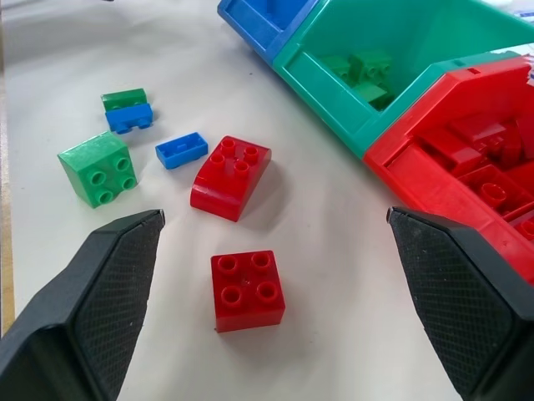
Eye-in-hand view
1. Looking at the picture, what's the actual width of the red square block at (248, 289)?
A. 1 cm
B. 3 cm
B
2. Give me the range from the camera to the red square block at (248, 289).
A. 15 cm
B. 8 cm
A
